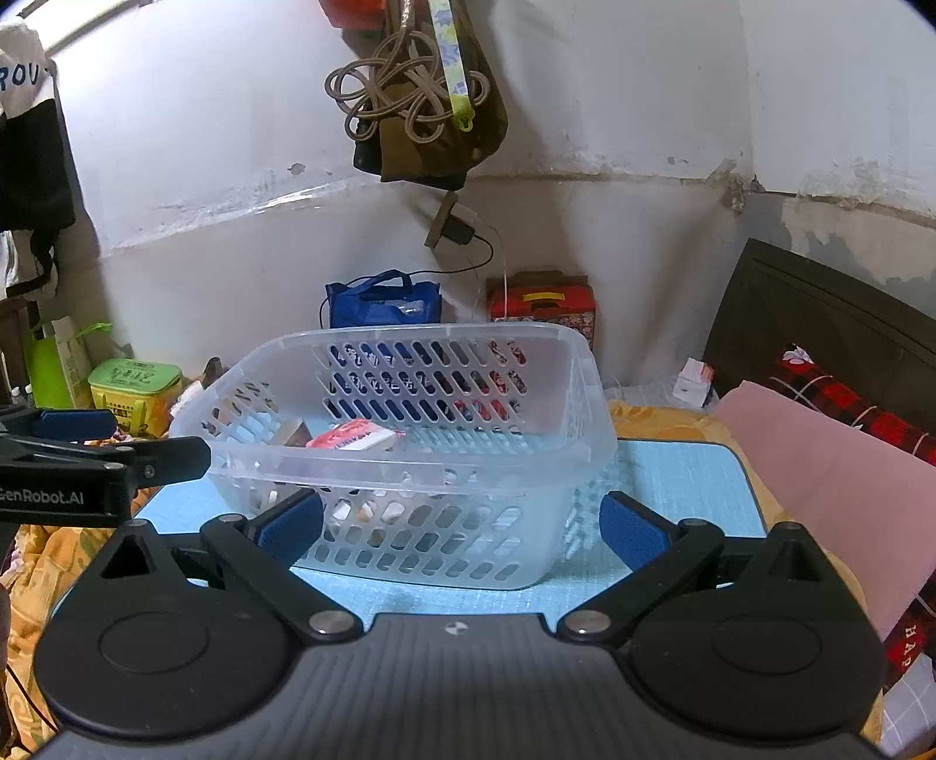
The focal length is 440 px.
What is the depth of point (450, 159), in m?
0.692
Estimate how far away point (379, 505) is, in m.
0.238
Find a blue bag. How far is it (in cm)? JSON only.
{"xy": [368, 304], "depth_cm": 89.3}
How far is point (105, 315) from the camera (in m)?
0.916
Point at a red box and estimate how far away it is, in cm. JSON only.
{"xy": [557, 299], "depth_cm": 102.8}
